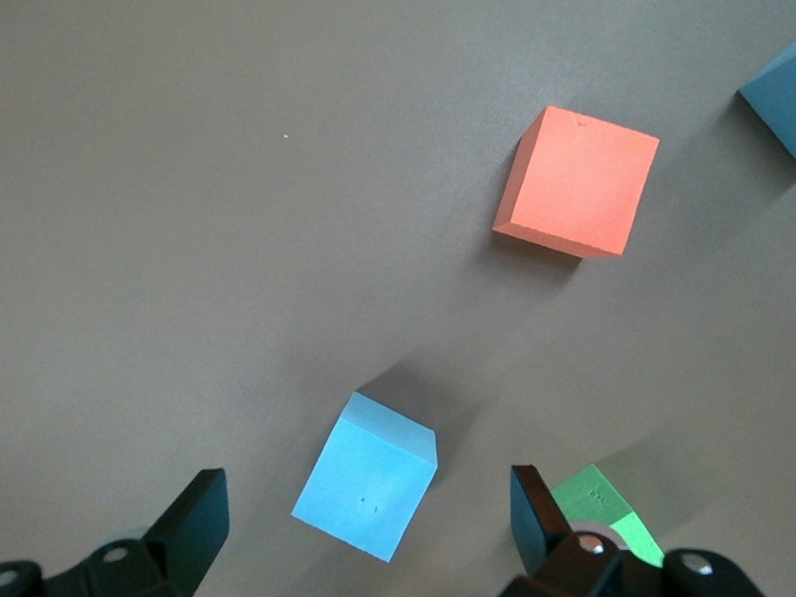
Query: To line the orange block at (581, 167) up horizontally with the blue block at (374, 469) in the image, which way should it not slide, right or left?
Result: Right
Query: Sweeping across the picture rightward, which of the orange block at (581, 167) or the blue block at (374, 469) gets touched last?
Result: The orange block
